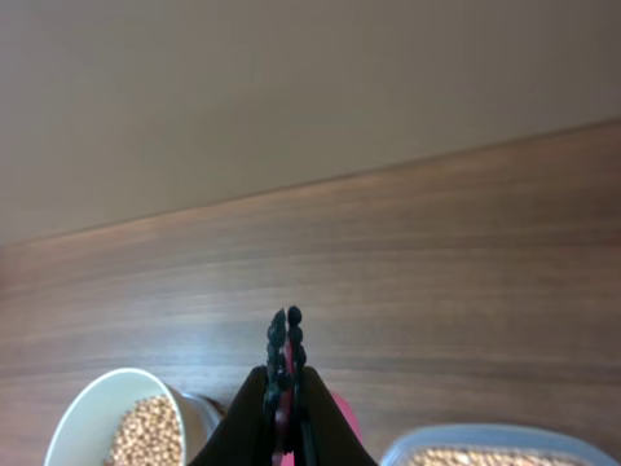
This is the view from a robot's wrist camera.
Question: distance from the spot at (210,75) to the spot at (559,369), in centimetres?
Answer: about 40.1 cm

Question: depth from camera for the spot at (331,233)
Report lengths in centimetres.
Answer: about 50.3 cm

Question: distance from the spot at (374,258) to the spot at (448,171), in centimetres?
Answer: about 12.8 cm

Question: Roughly how far is the spot at (331,233) from the spot at (566,344) in the actual scene, in centimetres?
Answer: about 25.4 cm

Question: What's nearer the camera in this picture, the spot at (210,75) or the spot at (448,171)?
Answer: the spot at (210,75)

Question: camera to the spot at (559,369) distance pls
Report lengths in centimetres.
Answer: about 35.6 cm

Question: What distance is the spot at (566,344) from the camera at, in centimetres?
Answer: about 36.3 cm

Question: Estimate how far from the lens the spot at (374,258) is. Report lengths in centimetres.
Answer: about 46.7 cm

